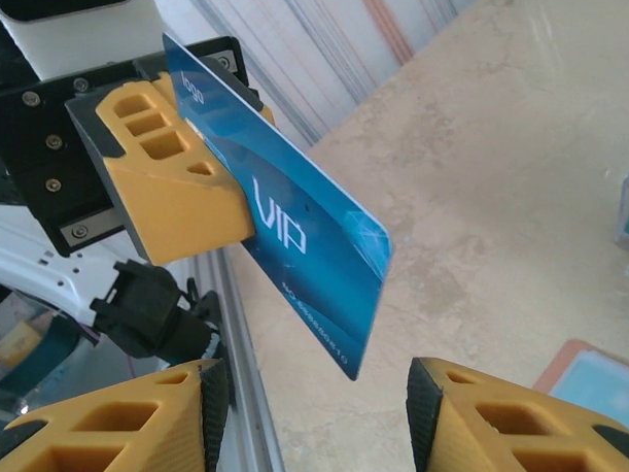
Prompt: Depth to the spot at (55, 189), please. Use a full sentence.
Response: From where the picture was taken, the spot at (55, 189) is about 14.6 centimeters away.

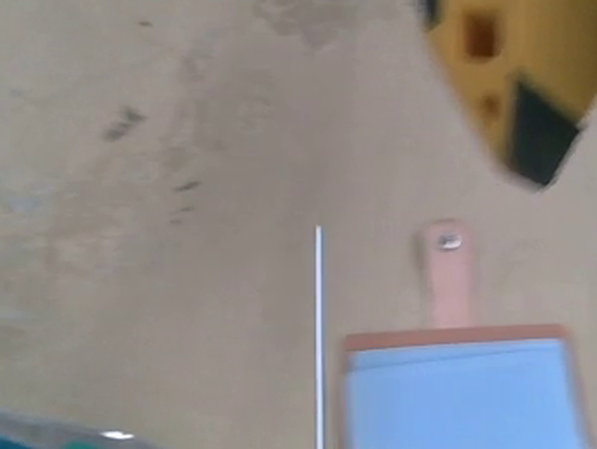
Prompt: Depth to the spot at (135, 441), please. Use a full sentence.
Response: From where the picture was taken, the spot at (135, 441) is about 29.2 centimeters away.

